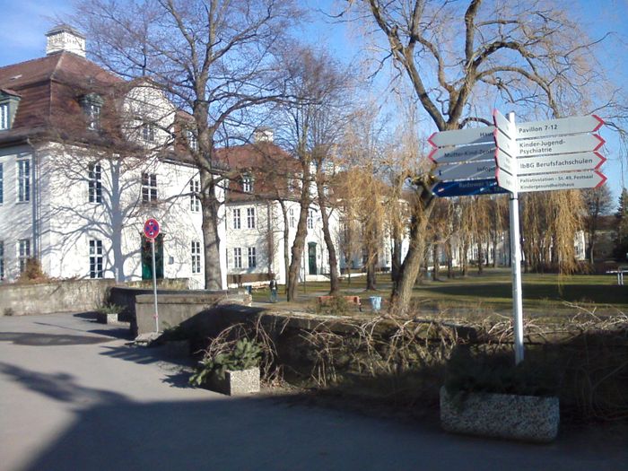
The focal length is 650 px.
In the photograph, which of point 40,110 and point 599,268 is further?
point 599,268

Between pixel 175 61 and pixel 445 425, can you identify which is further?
pixel 175 61

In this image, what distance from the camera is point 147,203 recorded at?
30.1 m

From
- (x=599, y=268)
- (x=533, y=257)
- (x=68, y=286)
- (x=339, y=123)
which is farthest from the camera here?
(x=599, y=268)

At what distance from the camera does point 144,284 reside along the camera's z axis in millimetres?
30531

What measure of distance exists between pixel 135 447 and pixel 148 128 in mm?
21678

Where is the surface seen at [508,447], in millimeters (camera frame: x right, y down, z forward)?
(1859, 2027, 6270)

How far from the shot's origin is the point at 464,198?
13070 millimetres

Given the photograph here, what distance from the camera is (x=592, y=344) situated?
7250 mm

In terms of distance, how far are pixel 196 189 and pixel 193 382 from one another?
102 feet

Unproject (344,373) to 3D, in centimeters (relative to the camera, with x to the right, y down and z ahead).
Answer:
(42, 188, 891)

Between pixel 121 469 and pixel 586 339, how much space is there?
507cm

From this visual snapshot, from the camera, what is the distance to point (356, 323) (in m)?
8.87

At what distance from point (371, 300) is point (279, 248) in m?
40.5

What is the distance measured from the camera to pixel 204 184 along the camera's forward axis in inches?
1117

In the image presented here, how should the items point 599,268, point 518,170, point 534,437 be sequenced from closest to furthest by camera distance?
point 534,437 < point 518,170 < point 599,268

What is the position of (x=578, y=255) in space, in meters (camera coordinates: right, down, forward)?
(4.56, 0.34, 11.30)

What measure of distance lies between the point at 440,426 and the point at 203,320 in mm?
6864

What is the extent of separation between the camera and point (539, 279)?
47.9 m

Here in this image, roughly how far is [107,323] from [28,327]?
2.41 m

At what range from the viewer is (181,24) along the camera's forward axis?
86.4 feet

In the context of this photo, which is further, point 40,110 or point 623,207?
point 623,207

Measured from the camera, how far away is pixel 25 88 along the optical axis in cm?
3316
